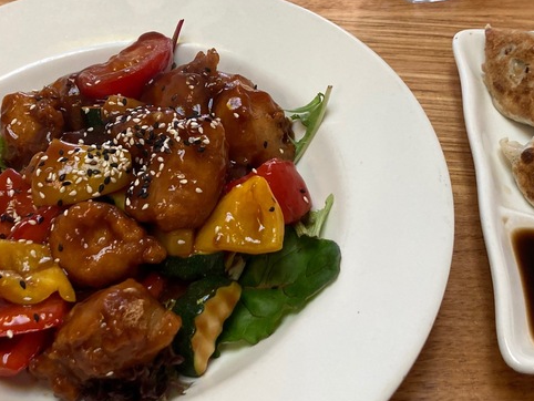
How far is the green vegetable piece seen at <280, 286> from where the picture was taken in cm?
I'd say 34.8 centimetres.
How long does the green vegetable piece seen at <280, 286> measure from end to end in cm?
Best guess, 6.2 centimetres.
